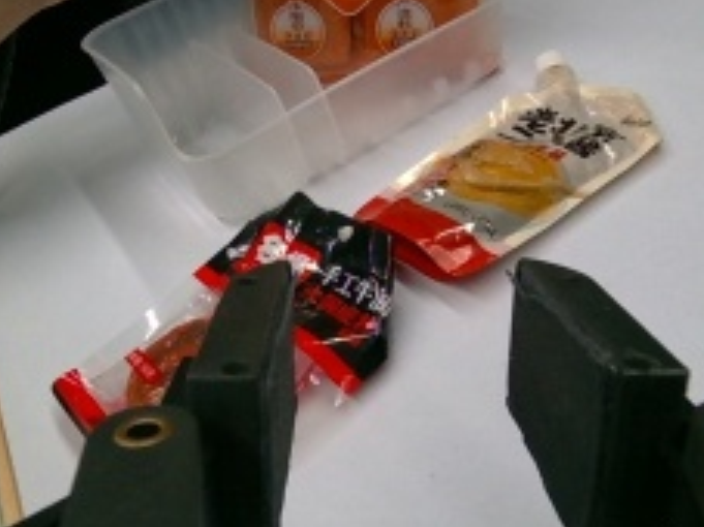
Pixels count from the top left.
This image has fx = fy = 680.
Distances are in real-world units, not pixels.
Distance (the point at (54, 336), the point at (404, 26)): 27.2 centimeters
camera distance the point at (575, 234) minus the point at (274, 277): 21.3 centimeters
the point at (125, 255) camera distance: 39.2 centimeters
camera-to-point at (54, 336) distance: 35.5 centimeters
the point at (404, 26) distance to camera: 41.6 centimeters
